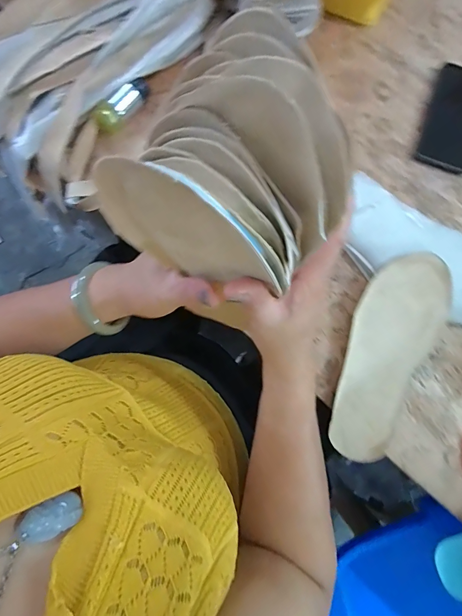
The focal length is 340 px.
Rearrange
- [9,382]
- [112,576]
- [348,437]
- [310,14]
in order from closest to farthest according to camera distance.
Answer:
[112,576] < [9,382] < [348,437] < [310,14]

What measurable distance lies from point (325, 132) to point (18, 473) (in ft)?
0.85

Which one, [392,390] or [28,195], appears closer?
[392,390]

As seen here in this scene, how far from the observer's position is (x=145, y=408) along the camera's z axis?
32.7 cm

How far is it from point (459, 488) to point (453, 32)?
626mm

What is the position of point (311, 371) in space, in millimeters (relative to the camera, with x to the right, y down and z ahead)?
(68, 53, 288)

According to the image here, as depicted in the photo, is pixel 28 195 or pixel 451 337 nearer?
pixel 451 337

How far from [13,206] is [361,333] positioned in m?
1.25

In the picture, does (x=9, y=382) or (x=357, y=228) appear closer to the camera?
(x=9, y=382)

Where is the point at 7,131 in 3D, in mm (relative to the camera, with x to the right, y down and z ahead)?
(-288, -229, 424)

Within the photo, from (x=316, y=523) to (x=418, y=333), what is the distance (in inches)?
8.96

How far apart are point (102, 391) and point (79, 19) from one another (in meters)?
0.46

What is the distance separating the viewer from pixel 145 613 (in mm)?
185

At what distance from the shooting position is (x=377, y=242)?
0.41m

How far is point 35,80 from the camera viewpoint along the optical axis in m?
0.40

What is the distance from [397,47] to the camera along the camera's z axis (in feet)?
1.61

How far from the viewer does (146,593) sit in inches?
7.58

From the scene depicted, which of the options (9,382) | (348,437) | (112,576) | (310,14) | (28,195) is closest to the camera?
(112,576)

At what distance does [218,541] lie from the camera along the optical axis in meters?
0.24

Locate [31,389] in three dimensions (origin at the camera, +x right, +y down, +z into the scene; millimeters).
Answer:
(-146, 59, 253)

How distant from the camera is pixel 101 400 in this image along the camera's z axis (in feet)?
0.95

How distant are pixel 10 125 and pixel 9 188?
895 mm

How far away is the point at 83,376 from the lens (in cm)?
29.6
